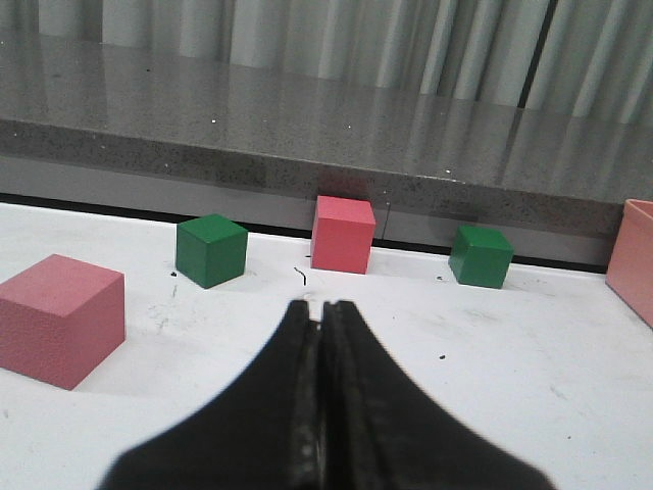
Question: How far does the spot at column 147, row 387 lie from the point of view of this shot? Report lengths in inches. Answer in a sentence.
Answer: The distance between the lens and the spot at column 147, row 387 is 13.5 in.

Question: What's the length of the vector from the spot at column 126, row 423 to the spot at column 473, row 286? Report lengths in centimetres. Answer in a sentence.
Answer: The spot at column 126, row 423 and the spot at column 473, row 286 sit about 36.8 cm from each other.

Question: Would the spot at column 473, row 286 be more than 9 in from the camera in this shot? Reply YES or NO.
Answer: YES.

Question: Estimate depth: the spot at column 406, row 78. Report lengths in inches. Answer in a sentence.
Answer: The camera is separated from the spot at column 406, row 78 by 44.9 in.

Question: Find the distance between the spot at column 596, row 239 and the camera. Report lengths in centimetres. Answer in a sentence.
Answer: Looking through the camera, the spot at column 596, row 239 is about 59.7 cm away.

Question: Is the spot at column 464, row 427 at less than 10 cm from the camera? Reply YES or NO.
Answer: YES.

